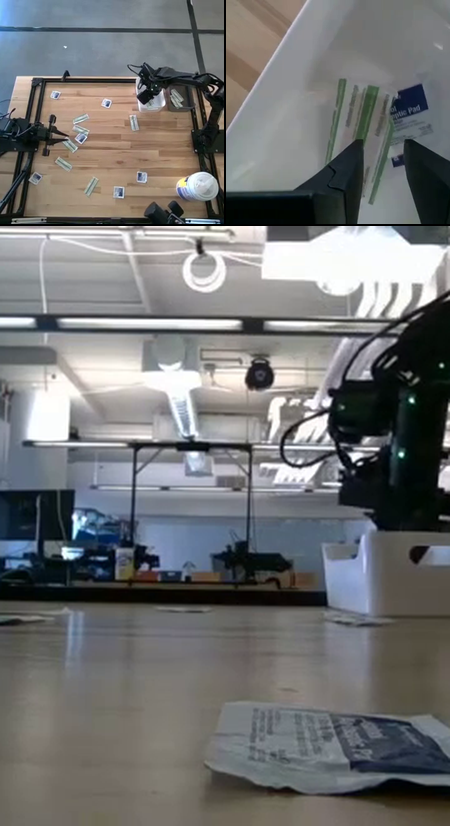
1. Are the gripper fingertips closer than 7 centimeters to the blue-printed pad packet @ (409, 115)?
yes
